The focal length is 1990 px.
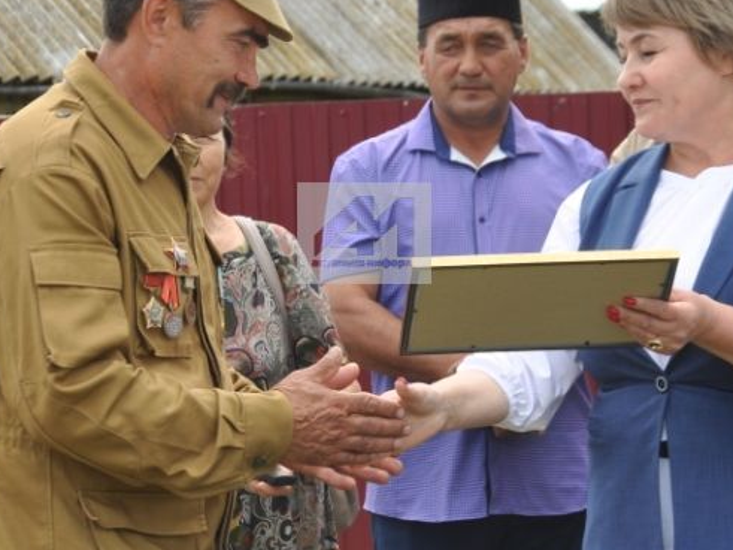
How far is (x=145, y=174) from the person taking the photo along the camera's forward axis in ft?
11.0

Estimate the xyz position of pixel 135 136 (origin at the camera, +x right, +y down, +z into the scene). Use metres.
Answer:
(-0.39, -0.23, 3.36)

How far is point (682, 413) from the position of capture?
135 inches

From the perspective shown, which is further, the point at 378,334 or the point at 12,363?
the point at 378,334

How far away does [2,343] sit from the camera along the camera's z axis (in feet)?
10.6

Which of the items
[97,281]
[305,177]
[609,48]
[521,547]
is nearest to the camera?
[97,281]

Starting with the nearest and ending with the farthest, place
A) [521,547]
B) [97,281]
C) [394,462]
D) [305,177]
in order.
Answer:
[97,281], [394,462], [521,547], [305,177]

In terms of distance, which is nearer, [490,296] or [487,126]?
[490,296]

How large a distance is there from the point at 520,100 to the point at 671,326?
4282 mm

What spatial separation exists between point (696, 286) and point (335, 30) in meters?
13.3

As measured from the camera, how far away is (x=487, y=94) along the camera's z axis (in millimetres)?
5304

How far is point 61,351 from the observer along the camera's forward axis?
3.12 m

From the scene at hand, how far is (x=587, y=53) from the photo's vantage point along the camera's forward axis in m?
20.7

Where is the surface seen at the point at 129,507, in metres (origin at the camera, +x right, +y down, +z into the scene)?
(-0.39, 0.38, 3.29)

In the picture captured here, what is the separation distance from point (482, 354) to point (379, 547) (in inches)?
55.3

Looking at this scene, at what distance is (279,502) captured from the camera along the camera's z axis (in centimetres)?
451

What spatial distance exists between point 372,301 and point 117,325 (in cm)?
204

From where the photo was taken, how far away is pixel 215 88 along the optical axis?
3.44m

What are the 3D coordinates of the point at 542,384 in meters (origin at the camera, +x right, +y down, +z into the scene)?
(0.34, 0.21, 3.84)

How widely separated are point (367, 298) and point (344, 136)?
93.7 inches

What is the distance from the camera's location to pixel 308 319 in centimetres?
463

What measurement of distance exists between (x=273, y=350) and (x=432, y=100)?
1184 mm

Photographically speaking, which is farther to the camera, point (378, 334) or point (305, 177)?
point (305, 177)
